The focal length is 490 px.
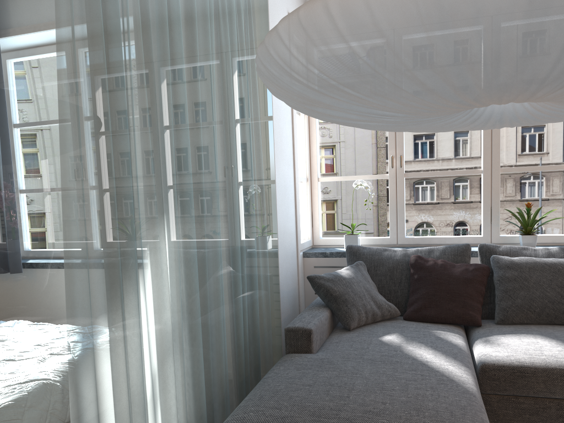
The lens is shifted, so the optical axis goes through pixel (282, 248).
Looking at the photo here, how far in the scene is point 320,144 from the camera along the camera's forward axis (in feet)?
204

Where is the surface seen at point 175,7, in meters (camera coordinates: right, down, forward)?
(-0.42, -0.94, 1.91)

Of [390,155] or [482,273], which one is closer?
[482,273]

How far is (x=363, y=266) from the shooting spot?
324 cm

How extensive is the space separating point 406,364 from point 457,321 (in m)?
0.80

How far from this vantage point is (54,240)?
1.28m

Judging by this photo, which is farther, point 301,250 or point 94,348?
point 301,250

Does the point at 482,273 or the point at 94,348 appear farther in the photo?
the point at 482,273

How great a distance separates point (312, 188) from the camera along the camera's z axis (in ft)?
13.2

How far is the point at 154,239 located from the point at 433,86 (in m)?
1.08

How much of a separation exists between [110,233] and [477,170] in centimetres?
298

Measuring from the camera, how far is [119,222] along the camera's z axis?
5.09 feet

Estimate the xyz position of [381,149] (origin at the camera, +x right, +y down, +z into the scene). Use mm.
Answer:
(12055, -11889, 58733)

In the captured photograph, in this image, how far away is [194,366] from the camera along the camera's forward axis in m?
2.03

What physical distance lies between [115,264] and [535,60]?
49.0 inches

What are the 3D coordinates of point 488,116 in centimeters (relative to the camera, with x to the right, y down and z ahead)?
(67, -43, 159)

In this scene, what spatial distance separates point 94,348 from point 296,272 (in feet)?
7.37

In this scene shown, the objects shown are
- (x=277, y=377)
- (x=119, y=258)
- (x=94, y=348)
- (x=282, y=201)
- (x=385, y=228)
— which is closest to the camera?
(x=94, y=348)

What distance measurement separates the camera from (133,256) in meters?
1.62

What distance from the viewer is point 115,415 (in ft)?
5.00

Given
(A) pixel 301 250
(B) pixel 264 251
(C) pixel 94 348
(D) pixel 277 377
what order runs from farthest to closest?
1. (A) pixel 301 250
2. (B) pixel 264 251
3. (D) pixel 277 377
4. (C) pixel 94 348

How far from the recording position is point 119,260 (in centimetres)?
155

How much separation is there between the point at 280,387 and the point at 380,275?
4.65ft
